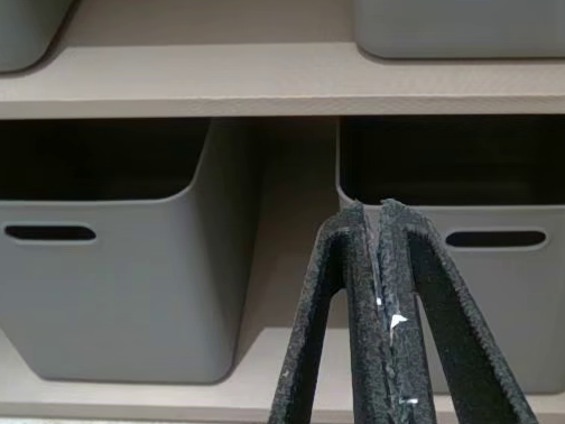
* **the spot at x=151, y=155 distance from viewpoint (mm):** 898
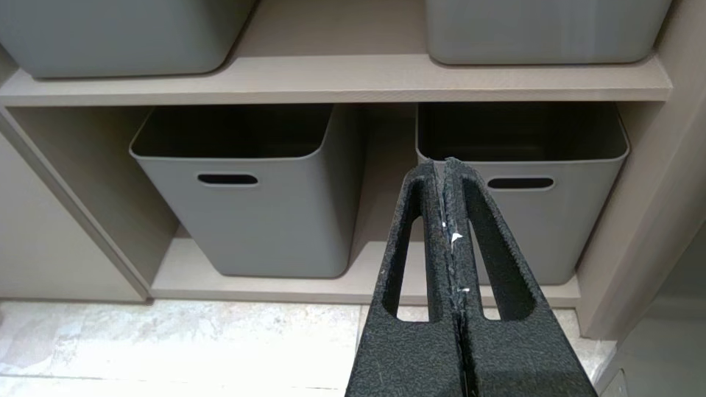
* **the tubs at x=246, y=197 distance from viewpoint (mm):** 674
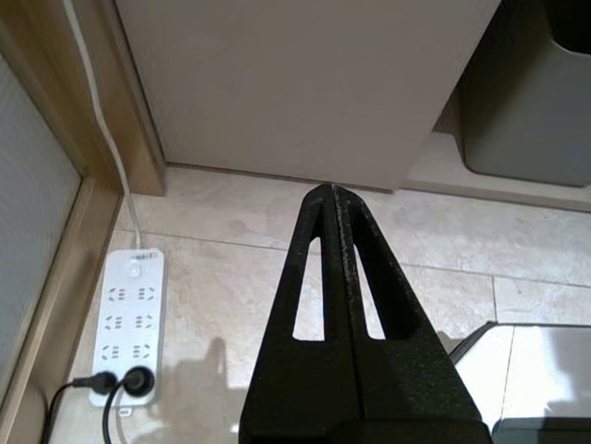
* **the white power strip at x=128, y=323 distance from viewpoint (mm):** 733
